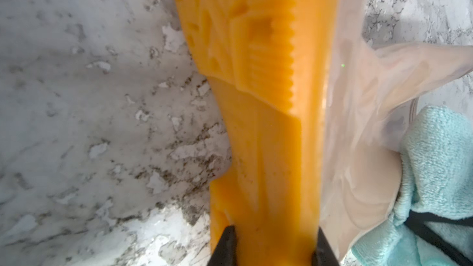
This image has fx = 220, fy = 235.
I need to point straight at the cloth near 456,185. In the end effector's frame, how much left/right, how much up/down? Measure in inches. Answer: It's 6.0 inches right and 1.5 inches down.
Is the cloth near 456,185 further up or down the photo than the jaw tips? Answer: The cloth near 456,185 is further up in the photo.
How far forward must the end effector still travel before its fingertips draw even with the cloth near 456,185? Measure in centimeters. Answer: The cloth near 456,185 is 6.7 centimeters ahead.
